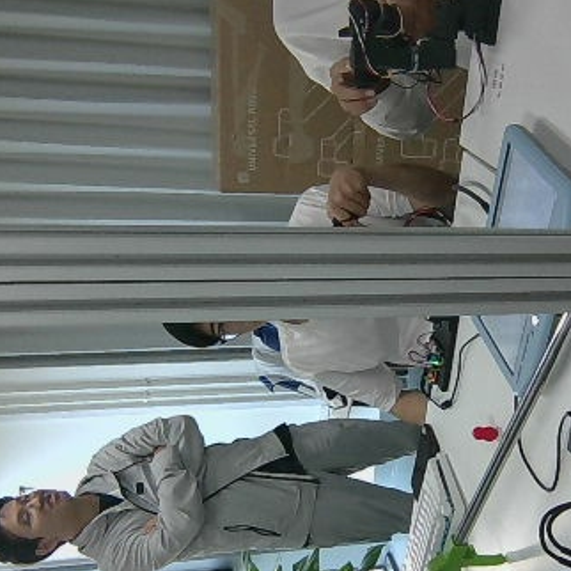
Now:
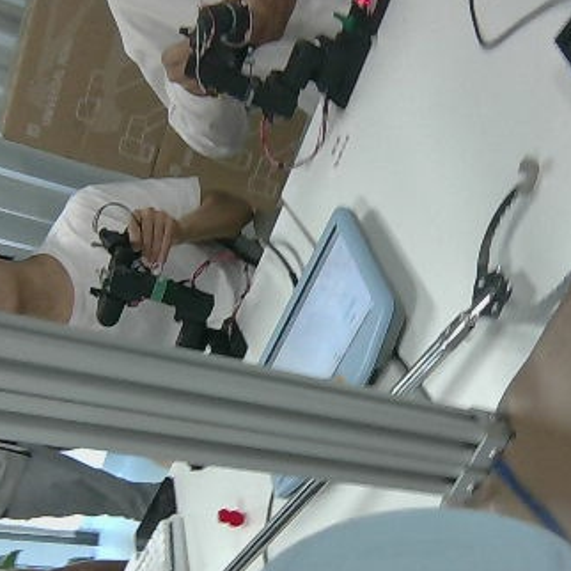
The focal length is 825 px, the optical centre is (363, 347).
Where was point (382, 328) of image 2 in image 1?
[569, 212]
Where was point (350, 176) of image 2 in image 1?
[512, 99]
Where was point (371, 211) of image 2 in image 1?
[538, 121]
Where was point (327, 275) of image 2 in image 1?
[512, 188]
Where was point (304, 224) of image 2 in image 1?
[484, 159]
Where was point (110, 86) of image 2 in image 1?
[297, 118]
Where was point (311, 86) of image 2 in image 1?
[461, 36]
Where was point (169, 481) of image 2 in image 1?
[428, 427]
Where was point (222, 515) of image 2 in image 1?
[477, 432]
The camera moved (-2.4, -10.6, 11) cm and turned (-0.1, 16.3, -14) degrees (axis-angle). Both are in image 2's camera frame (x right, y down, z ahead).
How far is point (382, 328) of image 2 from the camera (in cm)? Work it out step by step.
Match in image 1: (569, 212)
Lens distortion: small
Without the rotation = (569, 212) rotated by (0.1, -16.3, 14) degrees = (358, 239)
Disparity in y = 239 - 328 = -89 px
Pixels from centre = 239 - 347 = -108 px
Depth = (focal length * move down - pixels from centre * move ahead) / disparity = (825 * (-10.6) - (-108) * 11) / (-89) = (-8745 - (-1188)) / (-89) = -7557 / (-89) = 84.9 cm
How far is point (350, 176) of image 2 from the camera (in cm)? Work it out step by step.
Match in image 1: (512, 99)
Lens distortion: small
Without the rotation = (512, 99) rotated by (0.1, -16.3, 14) degrees = (332, 117)
Disparity in y = 117 - 176 = -59 px
Pixels from centre = 117 - 347 = -230 px
Depth = (focal length * move down - pixels from centre * move ahead) / disparity = (825 * (-10.6) - (-230) * 11) / (-59) = (-8745 - (-2530)) / (-59) = -6215 / (-59) = 105.3 cm
